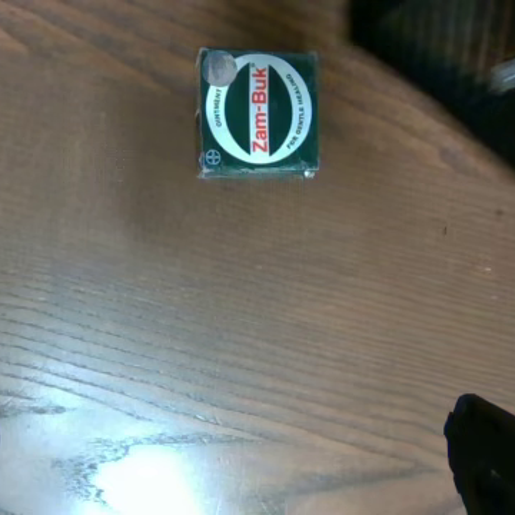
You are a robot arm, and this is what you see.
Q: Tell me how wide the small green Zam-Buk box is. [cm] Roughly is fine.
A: 6
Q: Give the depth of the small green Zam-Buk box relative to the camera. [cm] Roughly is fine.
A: 24
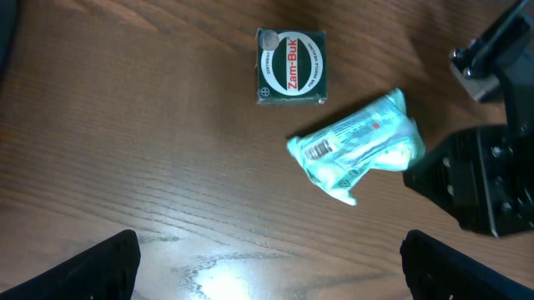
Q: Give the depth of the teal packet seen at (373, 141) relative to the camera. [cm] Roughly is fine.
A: 24
